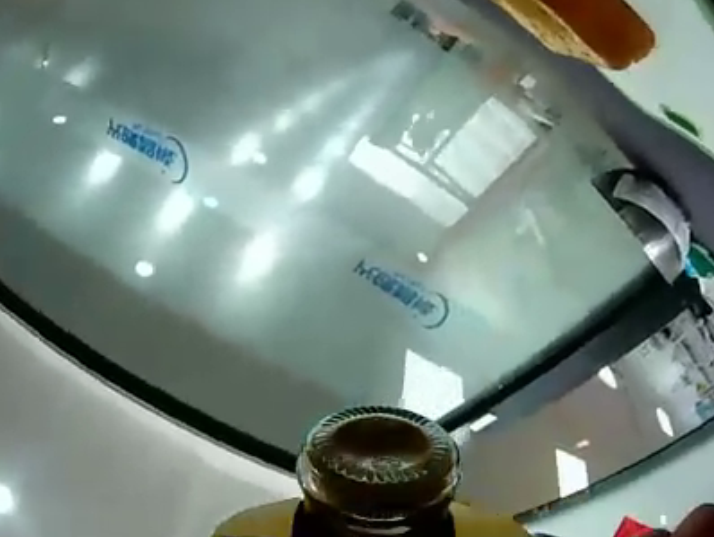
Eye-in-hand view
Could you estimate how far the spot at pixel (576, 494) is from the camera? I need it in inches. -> That's 55.1 in.
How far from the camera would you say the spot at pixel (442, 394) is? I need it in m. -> About 1.029 m from the camera.
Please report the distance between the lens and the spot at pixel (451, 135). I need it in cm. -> It's roughly 63.4 cm from the lens.
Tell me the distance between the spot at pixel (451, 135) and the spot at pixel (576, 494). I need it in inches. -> Somewhere around 70.7 in.
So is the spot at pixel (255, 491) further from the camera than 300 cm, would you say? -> No.
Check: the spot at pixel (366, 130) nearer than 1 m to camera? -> Yes.
